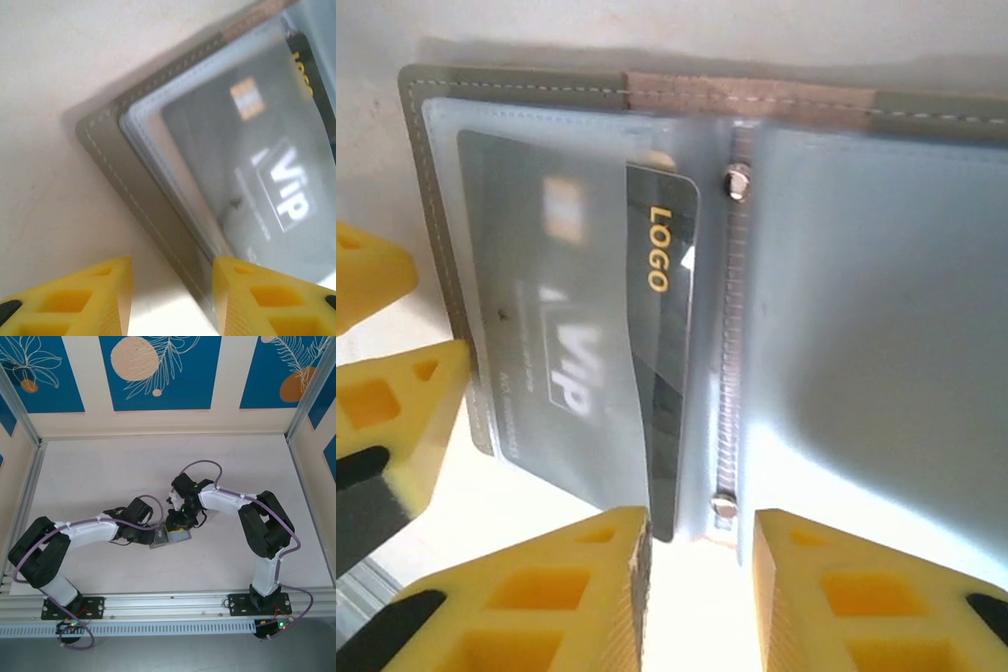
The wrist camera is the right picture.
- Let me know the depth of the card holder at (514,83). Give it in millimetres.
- Approx. 113 mm
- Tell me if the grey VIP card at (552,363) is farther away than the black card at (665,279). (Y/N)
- Y
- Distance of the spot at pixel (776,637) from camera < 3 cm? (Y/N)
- N
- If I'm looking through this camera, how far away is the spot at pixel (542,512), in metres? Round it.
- Approx. 0.18 m
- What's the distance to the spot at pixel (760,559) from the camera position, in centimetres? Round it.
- Approx. 8 cm
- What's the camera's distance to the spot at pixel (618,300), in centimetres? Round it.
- Approx. 11 cm
